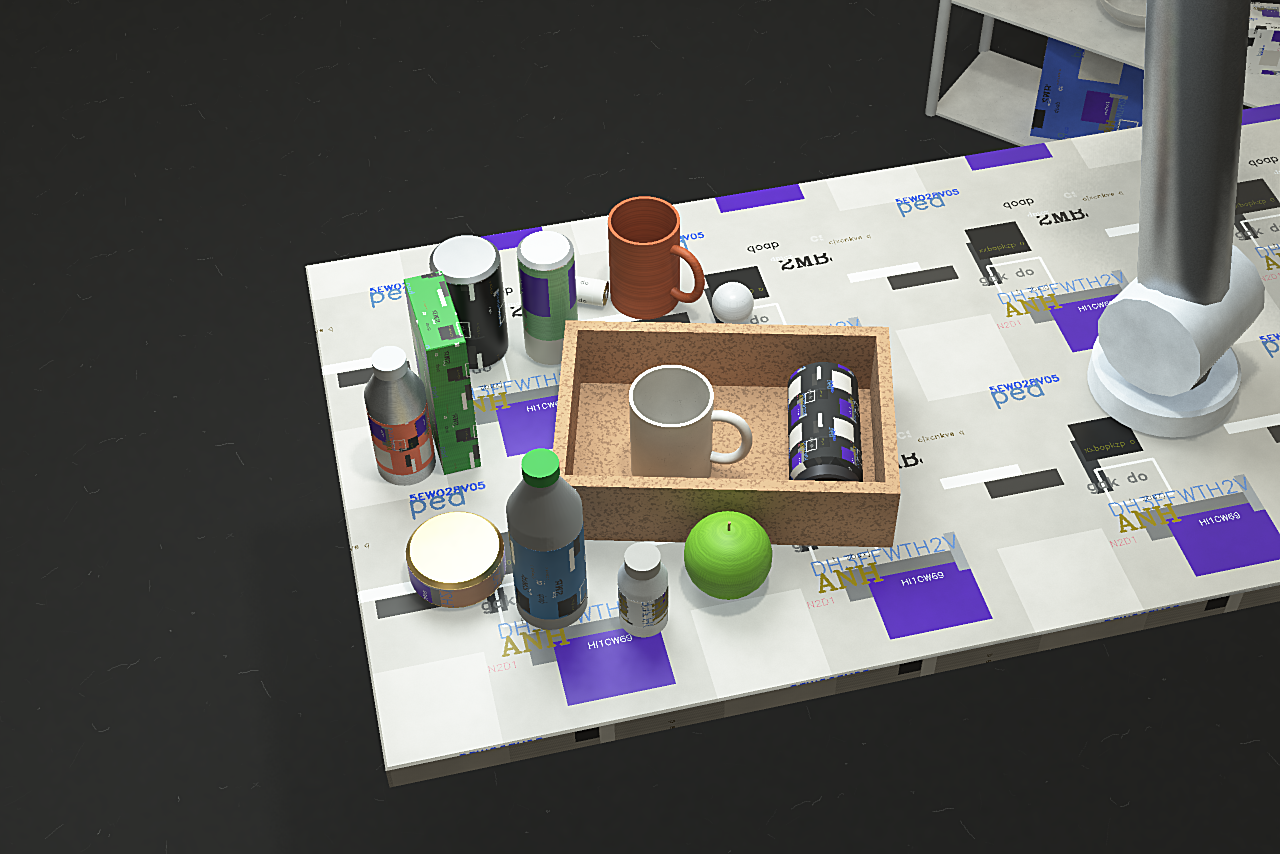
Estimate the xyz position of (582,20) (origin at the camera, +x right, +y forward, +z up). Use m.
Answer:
(-0.101, 3.138, 0.715)

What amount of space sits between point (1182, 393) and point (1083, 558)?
201 millimetres

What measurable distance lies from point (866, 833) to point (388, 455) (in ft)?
2.675

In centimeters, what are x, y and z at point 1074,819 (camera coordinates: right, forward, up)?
(50.8, 208.5, -45.9)

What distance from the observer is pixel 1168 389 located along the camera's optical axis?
1614 millimetres

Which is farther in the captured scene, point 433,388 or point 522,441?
point 522,441

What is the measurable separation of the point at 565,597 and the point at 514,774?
0.703 meters

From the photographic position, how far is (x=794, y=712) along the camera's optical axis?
2.187 m

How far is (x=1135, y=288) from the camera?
1594 millimetres

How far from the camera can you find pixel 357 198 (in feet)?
9.291

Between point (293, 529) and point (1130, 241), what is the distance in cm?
116.3

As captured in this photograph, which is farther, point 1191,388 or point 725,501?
point 1191,388

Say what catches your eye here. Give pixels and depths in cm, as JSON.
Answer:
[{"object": "can", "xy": [456, 559], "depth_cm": 153.0}]

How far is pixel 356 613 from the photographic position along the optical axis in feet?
7.531

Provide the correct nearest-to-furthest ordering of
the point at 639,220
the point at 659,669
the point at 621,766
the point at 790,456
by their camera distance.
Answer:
the point at 659,669 → the point at 790,456 → the point at 639,220 → the point at 621,766

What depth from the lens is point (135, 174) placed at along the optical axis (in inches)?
113.33

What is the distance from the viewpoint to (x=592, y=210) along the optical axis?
2.805m

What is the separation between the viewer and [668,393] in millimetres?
1614
